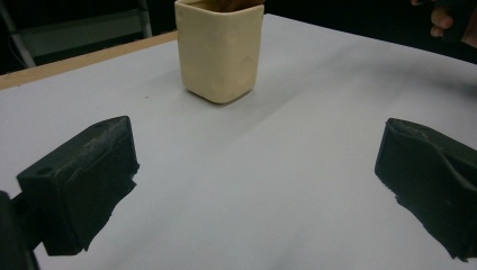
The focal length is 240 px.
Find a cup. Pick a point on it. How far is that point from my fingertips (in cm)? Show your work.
Where the fingertips would meet: at (260, 149), depth ≈ 11.2 cm
Cup: at (219, 39), depth ≈ 25.4 cm
Forward = object depth - fingertip depth = 25.4 - 11.2 = 14.2 cm
Right of the fingertips ≈ -2.9 cm
Down from the fingertips ≈ -10.6 cm
Straight-line distance = sqrt(forward^2 + right^2 + down^2) = sqrt(14.2^2 + (-2.9)^2 + (-10.6)^2) = 18.0 cm
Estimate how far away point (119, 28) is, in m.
1.698
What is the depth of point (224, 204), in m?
0.198
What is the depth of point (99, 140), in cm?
6.9
